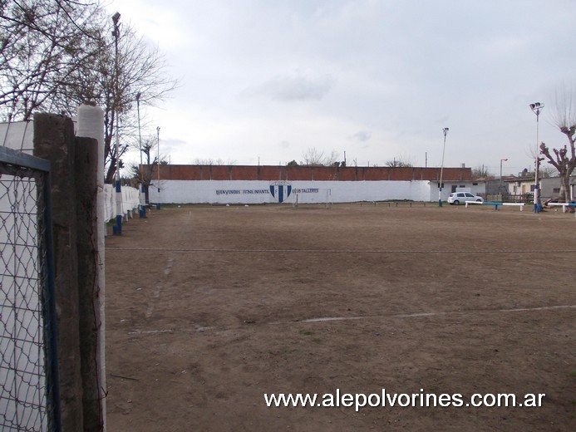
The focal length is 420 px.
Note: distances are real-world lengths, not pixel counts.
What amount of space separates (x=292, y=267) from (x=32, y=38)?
27.3ft

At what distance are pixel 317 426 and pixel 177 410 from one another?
1.05m

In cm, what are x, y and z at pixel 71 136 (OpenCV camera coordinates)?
(-102, -38, 199)

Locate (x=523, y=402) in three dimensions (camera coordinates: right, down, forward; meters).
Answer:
(1.82, 1.44, 3.25)

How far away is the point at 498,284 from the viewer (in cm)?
730

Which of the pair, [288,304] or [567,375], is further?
[288,304]

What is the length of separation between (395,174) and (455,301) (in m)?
65.5

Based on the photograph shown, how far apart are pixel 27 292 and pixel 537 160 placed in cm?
4153

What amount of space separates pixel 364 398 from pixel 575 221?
2563 centimetres

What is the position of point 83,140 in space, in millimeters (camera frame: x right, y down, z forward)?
(-1002, -369, 2064)

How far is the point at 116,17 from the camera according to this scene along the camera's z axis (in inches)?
624

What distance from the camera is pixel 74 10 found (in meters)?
7.84

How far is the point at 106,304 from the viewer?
19.4 ft

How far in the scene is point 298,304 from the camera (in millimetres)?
5969

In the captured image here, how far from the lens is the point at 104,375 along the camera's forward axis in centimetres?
226

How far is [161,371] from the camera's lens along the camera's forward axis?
3.78m

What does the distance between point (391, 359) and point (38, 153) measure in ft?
11.2

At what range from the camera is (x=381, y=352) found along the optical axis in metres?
4.19

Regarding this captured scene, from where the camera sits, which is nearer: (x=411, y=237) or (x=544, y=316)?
(x=544, y=316)

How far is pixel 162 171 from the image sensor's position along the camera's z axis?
2351 inches

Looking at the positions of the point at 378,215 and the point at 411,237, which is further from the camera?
the point at 378,215

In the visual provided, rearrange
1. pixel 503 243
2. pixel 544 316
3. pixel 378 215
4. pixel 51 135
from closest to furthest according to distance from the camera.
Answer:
pixel 51 135 → pixel 544 316 → pixel 503 243 → pixel 378 215

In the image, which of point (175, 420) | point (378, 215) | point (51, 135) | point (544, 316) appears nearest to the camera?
point (51, 135)
